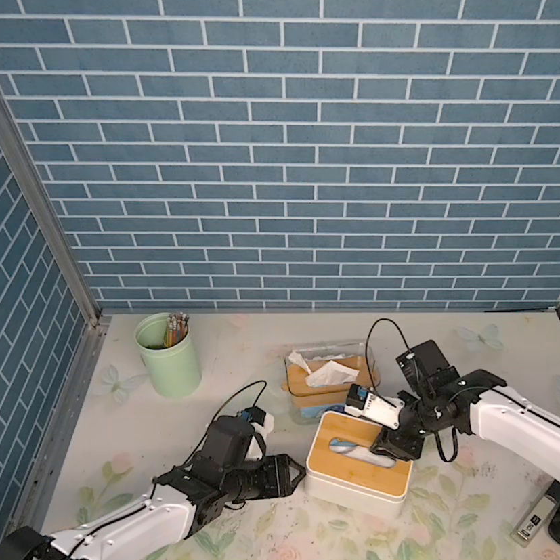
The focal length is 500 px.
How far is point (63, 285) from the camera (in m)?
1.16
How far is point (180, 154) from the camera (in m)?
0.95
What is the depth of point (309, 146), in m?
0.94
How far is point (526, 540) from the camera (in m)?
0.86
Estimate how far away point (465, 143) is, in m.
0.94
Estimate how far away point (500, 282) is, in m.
1.22
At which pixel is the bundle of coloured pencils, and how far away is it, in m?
(177, 325), 0.960 m
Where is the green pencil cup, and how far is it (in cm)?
(174, 370), 98.3 cm
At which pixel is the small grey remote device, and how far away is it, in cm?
(527, 529), 86.0 cm
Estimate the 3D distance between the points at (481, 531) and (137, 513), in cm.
61.5
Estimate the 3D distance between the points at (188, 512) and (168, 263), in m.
0.71
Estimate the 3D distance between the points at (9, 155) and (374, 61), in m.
0.68
